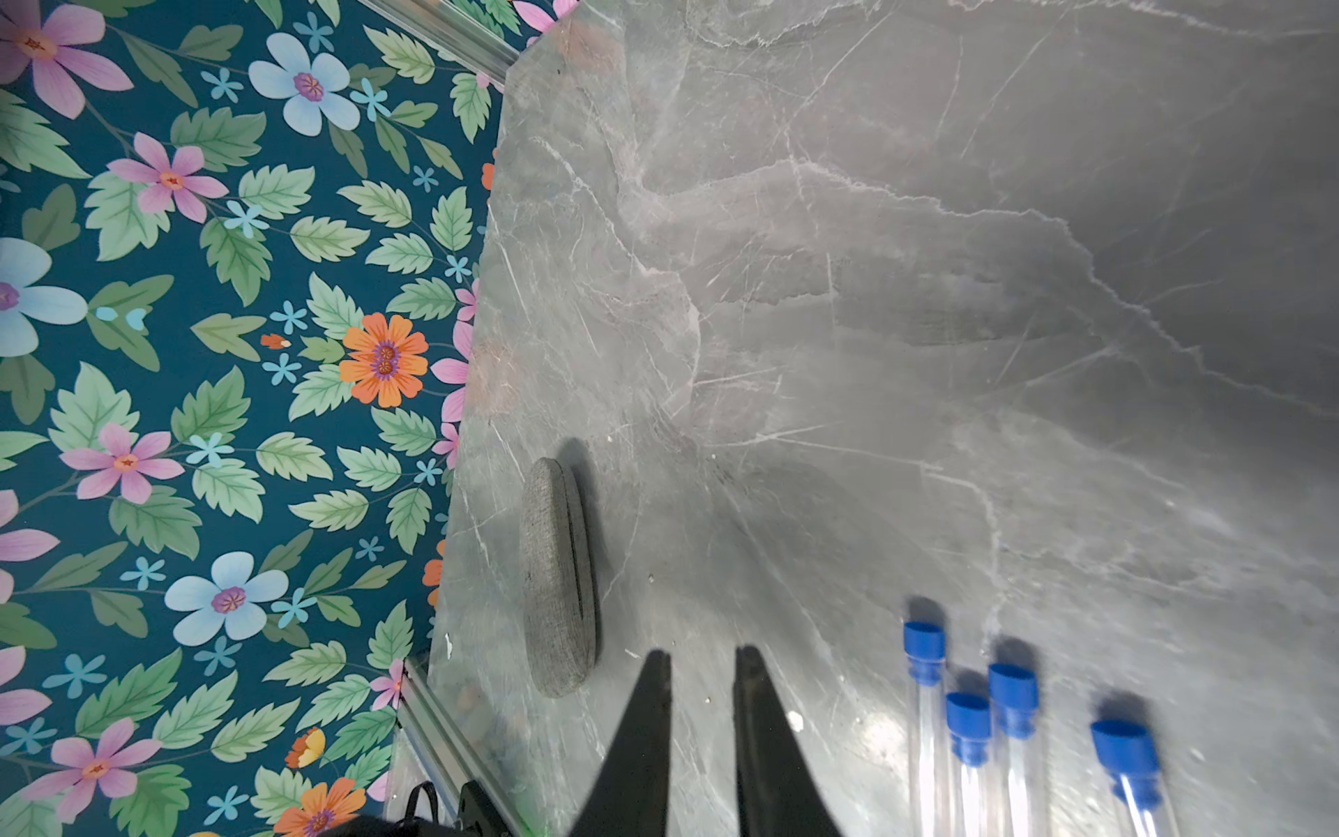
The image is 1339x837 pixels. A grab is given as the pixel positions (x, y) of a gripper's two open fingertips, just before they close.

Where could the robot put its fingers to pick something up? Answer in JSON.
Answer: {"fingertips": [[899, 709], [960, 587]]}

